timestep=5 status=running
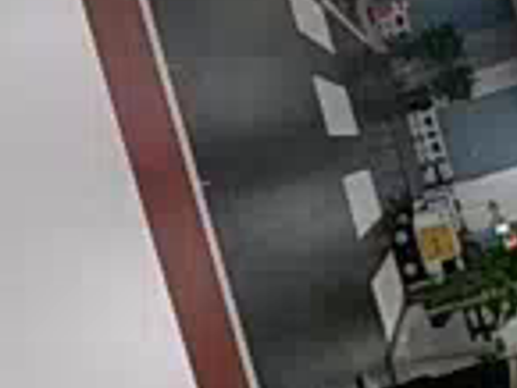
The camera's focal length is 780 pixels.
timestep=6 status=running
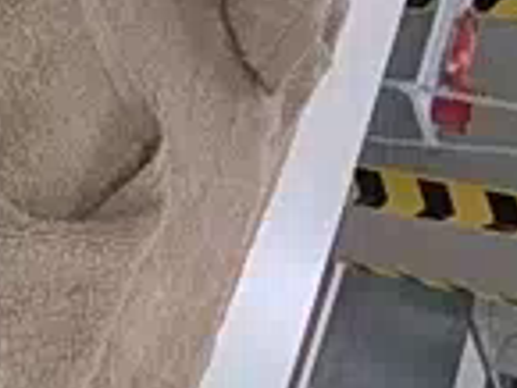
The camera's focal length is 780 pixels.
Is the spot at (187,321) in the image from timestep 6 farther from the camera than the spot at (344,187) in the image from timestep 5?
no

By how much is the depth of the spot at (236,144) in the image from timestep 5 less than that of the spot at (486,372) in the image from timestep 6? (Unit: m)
4.15

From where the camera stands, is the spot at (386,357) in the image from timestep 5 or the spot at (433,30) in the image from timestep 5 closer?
spot at (386,357) in the image from timestep 5

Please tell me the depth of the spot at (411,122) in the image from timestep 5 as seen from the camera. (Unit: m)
11.03

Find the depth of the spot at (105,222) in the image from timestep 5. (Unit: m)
0.55

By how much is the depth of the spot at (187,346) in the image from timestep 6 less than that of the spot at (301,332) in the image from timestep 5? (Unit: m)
3.79

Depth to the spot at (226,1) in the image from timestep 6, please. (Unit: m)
0.31

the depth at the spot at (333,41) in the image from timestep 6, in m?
0.38

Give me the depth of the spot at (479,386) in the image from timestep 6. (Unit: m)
7.77

